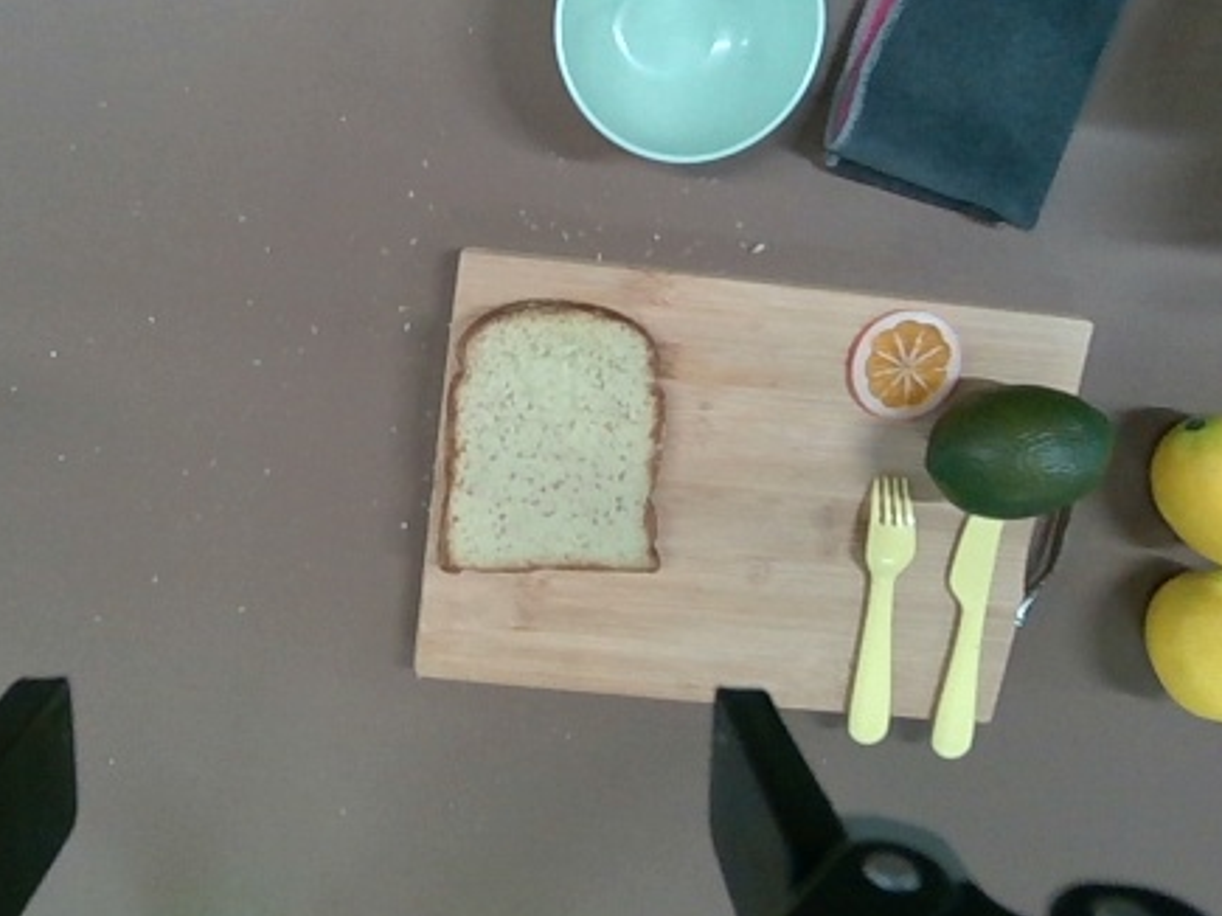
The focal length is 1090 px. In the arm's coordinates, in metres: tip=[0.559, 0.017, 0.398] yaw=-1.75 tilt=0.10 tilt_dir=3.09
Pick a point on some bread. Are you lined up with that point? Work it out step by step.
Bread: pixel (557, 408)
Where the gripper would land: (434, 268)
Error right in the image: about 0.061 m
Error up in the image: about -0.068 m
Image right, in the arm's axes = (cos(yaw), sin(yaw)) = (cos(-1.75), sin(-1.75)) = (-0.178, -0.984)
Image up, in the arm's axes = (-sin(yaw), cos(yaw)) = (0.984, -0.178)
Move = error right * image right + error up * image up = 0.061 * (-0.178, -0.984) + (-0.068) * (0.984, -0.178) = (-0.078, -0.048) m
Target = tip + move = (0.559, 0.017) + (-0.078, -0.048) = (0.481, -0.031) m
Length of the move = sqrt((-0.078)^2 + (-0.048)^2) = 0.092 m
Lined up (within 0.02 m)? 0.092 >= 0.02, so no
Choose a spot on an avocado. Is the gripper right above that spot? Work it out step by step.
Avocado: pixel (1018, 450)
Where the gripper would land: (434, 268)
Error right in the image: about 0.275 m
Error up in the image: about -0.079 m
Image right, in the arm's axes = (cos(yaw), sin(yaw)) = (cos(-1.75), sin(-1.75)) = (-0.178, -0.984)
Image up, in the arm's axes = (-sin(yaw), cos(yaw)) = (0.984, -0.178)
Move = error right * image right + error up * image up = 0.275 * (-0.178, -0.984) + (-0.079) * (0.984, -0.178) = (-0.127, -0.257) m
Target = tip + move = (0.559, 0.017) + (-0.127, -0.257) = (0.432, -0.240) m
Length of the move = sqrt((-0.127)^2 + (-0.257)^2) = 0.287 m
Lined up (within 0.02 m)? 0.287 >= 0.02, so no
